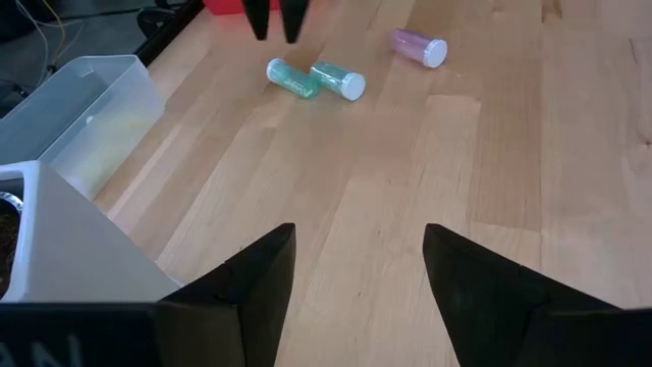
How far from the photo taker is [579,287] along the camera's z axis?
0.640 ft

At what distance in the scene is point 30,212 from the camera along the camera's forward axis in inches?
5.18

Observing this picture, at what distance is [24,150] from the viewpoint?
377 millimetres

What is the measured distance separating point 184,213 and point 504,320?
0.30m

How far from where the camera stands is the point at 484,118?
0.29 meters

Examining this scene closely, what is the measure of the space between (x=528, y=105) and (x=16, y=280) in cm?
34.9

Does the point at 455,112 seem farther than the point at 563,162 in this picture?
Yes

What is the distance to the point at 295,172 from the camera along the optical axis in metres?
0.30

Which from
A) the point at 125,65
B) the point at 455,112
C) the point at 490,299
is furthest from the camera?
the point at 125,65

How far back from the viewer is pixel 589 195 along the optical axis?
8.96 inches

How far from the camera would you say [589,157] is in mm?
244

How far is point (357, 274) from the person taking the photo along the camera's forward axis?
0.23m

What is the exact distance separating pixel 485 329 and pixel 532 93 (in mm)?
295

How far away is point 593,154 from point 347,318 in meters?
0.22

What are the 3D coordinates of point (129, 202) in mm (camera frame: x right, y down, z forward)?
(-203, 15, 333)

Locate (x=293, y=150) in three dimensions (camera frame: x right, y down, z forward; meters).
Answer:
(-0.034, -0.036, 0.323)

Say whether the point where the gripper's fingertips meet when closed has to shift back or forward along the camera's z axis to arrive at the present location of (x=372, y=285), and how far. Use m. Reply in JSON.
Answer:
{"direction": "forward", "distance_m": 0.116}

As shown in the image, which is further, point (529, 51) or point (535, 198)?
point (529, 51)

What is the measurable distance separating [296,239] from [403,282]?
8.9 centimetres

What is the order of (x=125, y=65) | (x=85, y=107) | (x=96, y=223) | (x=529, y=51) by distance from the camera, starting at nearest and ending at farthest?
(x=96, y=223), (x=529, y=51), (x=125, y=65), (x=85, y=107)

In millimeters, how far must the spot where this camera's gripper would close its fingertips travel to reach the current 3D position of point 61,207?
136

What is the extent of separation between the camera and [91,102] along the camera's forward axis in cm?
43.3

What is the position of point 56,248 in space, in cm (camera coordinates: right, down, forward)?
(-11.1, 2.5, 13.3)

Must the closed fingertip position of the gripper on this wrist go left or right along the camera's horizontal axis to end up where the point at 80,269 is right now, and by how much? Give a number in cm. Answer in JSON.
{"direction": "left", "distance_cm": 11.7}

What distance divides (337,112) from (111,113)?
0.24m

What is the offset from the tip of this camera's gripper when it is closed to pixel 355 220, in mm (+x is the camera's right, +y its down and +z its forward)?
(10, 7, 150)

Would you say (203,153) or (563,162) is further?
(203,153)
